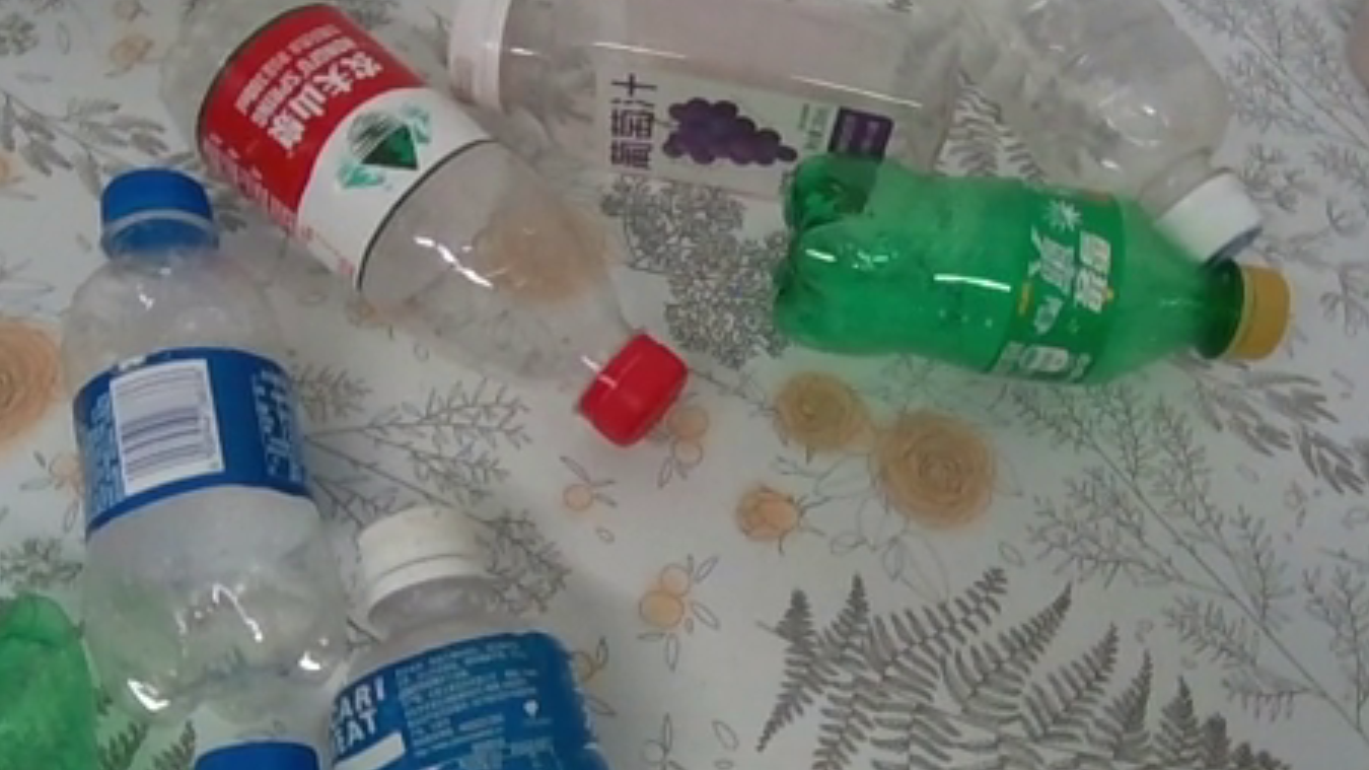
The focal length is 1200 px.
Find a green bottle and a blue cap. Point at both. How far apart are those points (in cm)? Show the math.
Green bottle: at (1017, 278), depth ≈ 34.9 cm
Blue cap: at (150, 208), depth ≈ 33.8 cm
Offset across the image ≈ 24.9 cm
Depth offset = 34.9 − 33.8 = 1.1 cm
Total distance = √(offset across the image² + depth offset²) = √(24.9² + 1.1²) = 24.9 cm
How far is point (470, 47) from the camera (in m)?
0.370
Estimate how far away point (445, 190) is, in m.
0.331
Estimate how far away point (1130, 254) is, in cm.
35.3
